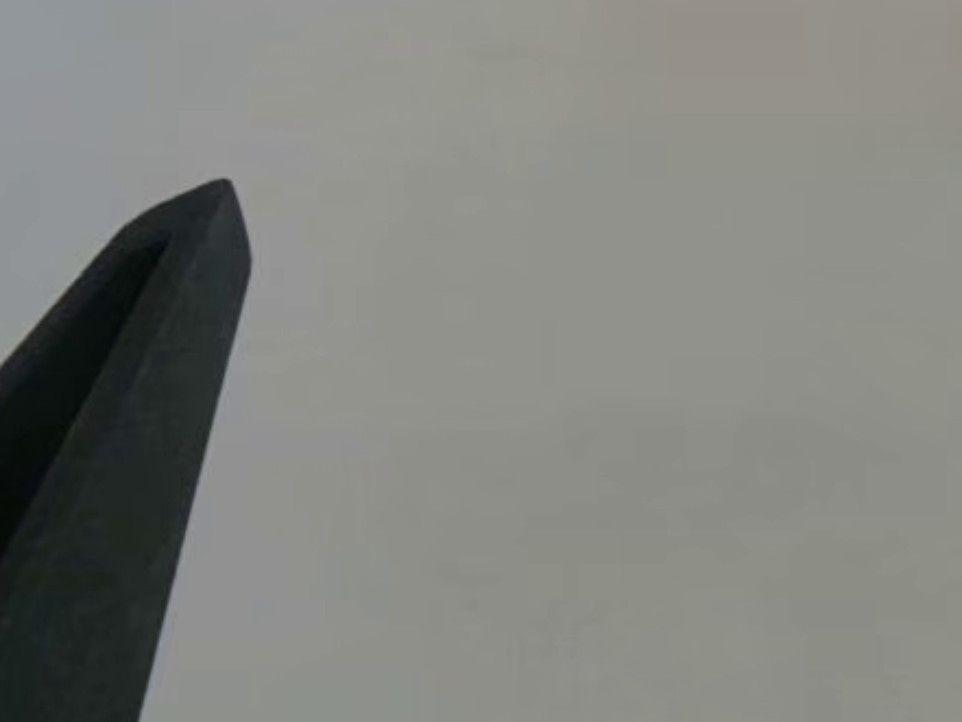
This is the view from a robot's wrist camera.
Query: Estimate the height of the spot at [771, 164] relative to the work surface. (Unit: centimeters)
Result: 0.0 cm
